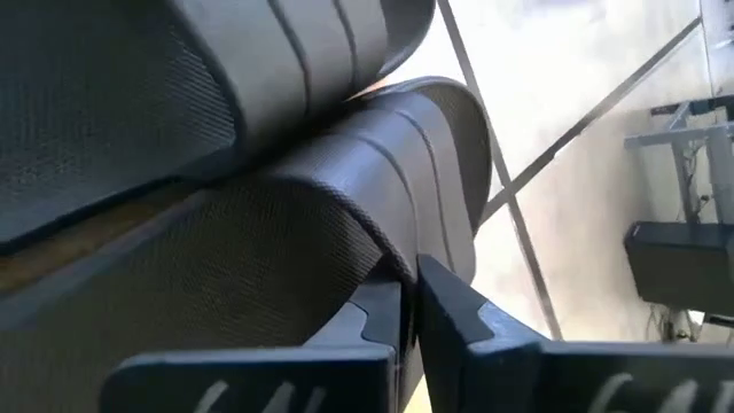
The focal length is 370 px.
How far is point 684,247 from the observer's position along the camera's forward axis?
2783 millimetres

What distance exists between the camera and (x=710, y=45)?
379.3cm

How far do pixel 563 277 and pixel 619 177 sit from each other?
3.542 ft

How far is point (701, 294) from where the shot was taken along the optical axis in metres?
2.954

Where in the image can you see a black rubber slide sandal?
(379, 195)

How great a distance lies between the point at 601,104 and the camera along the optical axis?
2.691m

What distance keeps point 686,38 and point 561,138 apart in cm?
251.9

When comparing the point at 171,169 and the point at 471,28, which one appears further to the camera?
the point at 471,28

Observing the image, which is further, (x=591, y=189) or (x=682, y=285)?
(x=682, y=285)

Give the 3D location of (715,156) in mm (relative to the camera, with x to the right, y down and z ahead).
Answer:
(2527, -388, 2745)

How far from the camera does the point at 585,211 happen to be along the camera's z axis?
2.549m

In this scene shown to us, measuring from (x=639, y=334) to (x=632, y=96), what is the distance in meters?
1.950

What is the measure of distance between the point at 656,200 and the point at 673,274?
640mm

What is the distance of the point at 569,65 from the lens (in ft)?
8.004

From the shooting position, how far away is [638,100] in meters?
3.045

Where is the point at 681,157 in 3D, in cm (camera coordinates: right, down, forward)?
(247.8, -41.2, 298.1)

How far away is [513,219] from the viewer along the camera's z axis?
210.4 centimetres

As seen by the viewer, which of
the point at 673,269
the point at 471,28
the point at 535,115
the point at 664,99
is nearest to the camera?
the point at 471,28
